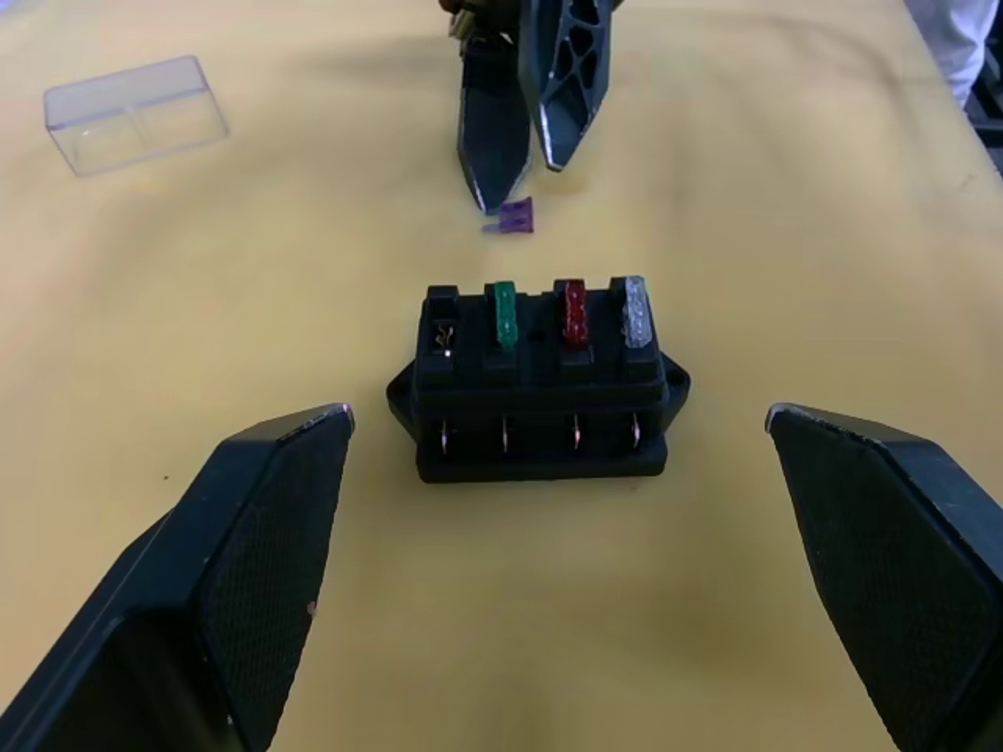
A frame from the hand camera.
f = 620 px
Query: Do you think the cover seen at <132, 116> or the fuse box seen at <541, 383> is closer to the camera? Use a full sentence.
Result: Of the cover seen at <132, 116> and the fuse box seen at <541, 383>, the lower depth value goes to the fuse box.
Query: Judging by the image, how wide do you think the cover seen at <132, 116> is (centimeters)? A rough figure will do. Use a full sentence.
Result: Width-wise, the cover seen at <132, 116> comes in at 4 centimeters.
